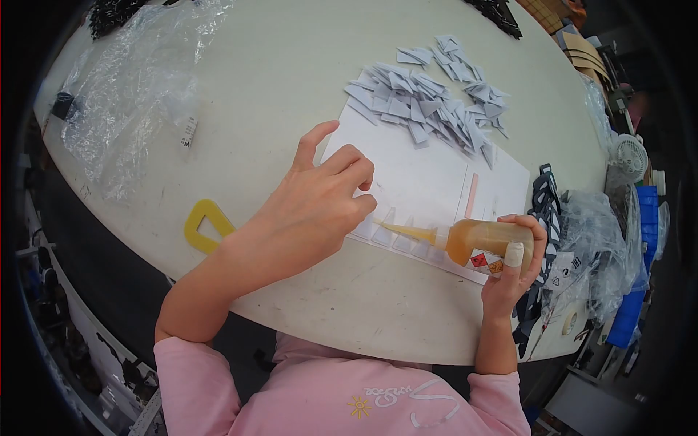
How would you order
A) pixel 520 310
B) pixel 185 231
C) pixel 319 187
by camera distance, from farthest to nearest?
pixel 520 310 → pixel 185 231 → pixel 319 187

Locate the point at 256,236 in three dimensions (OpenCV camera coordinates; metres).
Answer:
(-0.077, 0.014, 0.160)

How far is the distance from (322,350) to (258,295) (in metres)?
0.161

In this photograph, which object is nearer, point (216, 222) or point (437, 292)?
point (216, 222)

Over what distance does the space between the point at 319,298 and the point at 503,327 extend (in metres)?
0.262

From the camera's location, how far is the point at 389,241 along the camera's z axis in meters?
0.279

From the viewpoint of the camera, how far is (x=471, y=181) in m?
0.311

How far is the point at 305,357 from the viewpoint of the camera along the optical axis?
31.2 centimetres

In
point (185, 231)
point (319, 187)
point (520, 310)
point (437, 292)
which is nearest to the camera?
point (319, 187)

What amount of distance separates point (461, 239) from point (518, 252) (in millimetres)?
65

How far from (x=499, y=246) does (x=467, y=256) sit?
0.037 meters

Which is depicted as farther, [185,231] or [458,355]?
[458,355]

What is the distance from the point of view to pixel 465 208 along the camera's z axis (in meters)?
0.309

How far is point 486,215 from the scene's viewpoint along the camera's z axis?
1.046 feet

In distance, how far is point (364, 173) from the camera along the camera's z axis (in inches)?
7.76

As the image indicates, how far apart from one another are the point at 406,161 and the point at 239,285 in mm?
242

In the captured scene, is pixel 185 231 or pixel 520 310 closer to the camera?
pixel 185 231

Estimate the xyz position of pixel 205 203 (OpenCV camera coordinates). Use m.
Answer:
(-0.182, -0.019, 0.225)

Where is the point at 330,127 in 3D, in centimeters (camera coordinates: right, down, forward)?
(-2.3, -8.4, 19.2)

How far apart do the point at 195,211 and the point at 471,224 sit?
0.323 metres

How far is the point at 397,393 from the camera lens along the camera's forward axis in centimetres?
21.3

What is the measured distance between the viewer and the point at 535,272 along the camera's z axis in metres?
0.194

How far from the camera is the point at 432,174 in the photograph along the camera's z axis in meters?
0.294
